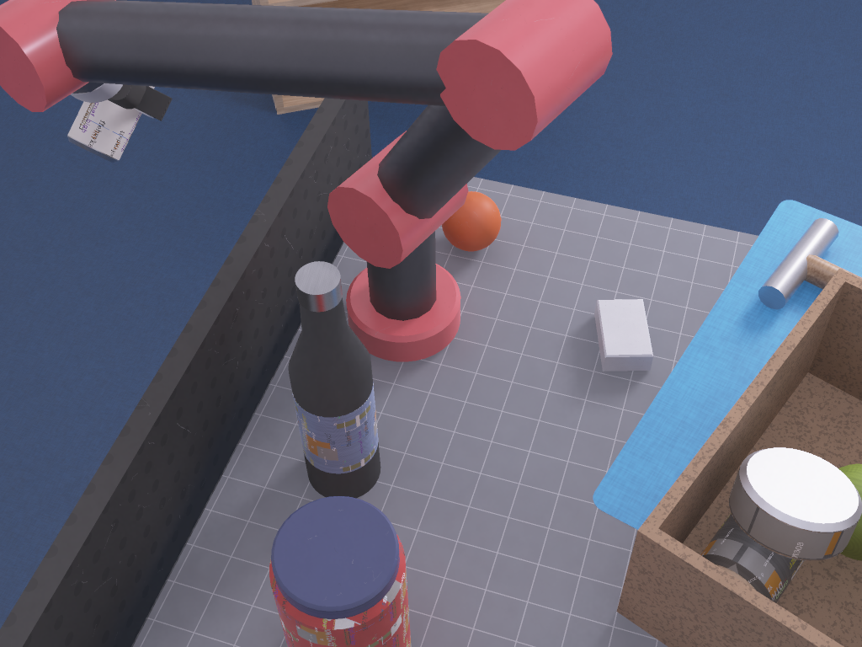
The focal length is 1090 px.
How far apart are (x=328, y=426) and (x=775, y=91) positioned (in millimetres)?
2079

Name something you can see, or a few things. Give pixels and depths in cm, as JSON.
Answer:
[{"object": "bottle", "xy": [332, 389], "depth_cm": 76.4}, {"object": "jar", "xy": [340, 576], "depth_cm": 66.4}]

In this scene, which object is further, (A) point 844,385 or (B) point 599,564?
(A) point 844,385

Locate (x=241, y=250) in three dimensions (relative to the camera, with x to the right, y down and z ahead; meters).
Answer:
(-0.159, -0.061, 0.910)

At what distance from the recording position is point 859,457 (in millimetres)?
889

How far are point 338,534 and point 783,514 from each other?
0.30m

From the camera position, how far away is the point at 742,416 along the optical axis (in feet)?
2.54

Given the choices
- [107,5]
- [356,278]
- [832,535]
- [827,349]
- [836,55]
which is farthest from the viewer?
[836,55]

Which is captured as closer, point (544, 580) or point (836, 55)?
point (544, 580)

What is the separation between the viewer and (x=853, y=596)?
0.81 metres

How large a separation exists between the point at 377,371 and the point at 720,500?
1.010 feet

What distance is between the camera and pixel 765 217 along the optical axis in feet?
7.53

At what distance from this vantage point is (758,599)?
68.4 cm

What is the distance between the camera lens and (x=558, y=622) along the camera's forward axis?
0.80m

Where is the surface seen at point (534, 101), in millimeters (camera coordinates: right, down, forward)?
(62, -132, 648)

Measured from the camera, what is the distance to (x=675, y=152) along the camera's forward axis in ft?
7.98

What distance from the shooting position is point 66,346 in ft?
6.88

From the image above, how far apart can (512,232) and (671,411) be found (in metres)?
0.25
